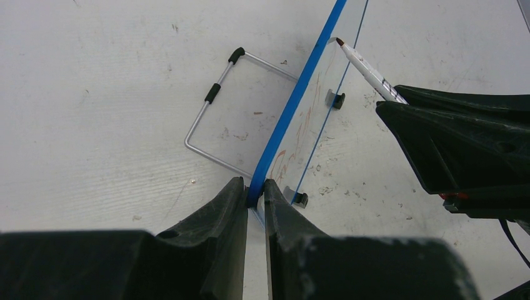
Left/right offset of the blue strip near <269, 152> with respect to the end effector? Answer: Just about 0.8 centimetres right.
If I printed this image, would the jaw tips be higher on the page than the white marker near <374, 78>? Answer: No.
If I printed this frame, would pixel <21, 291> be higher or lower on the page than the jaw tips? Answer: Pixel <21, 291> is lower in the frame.
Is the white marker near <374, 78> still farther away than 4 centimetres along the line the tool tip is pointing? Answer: Yes.
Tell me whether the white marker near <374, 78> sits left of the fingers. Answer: No.
